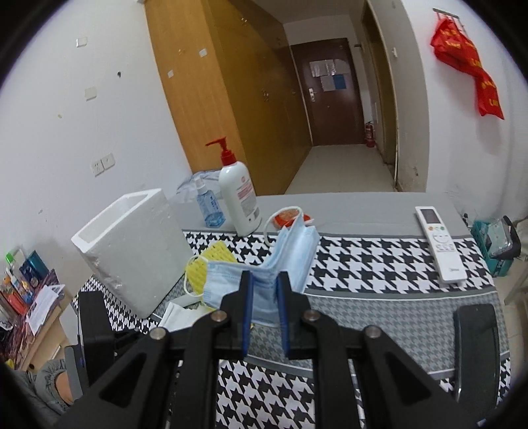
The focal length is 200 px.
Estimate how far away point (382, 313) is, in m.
0.203
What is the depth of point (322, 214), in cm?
41.1
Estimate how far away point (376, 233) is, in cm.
32.1
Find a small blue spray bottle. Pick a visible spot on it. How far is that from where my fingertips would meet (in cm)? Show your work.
Where the fingertips would meet: at (265, 280), depth ≈ 12.9 cm
Small blue spray bottle: at (213, 216), depth ≈ 47.2 cm
Forward = object depth - fingertip depth = 47.2 - 12.9 = 34.3 cm
Right of the fingertips ≈ -12.1 cm
Down from the fingertips ≈ -5.5 cm
Total distance = sqrt(forward^2 + right^2 + down^2) = sqrt(34.3^2 + (-12.1)^2 + (-5.5)^2) = 36.8 cm
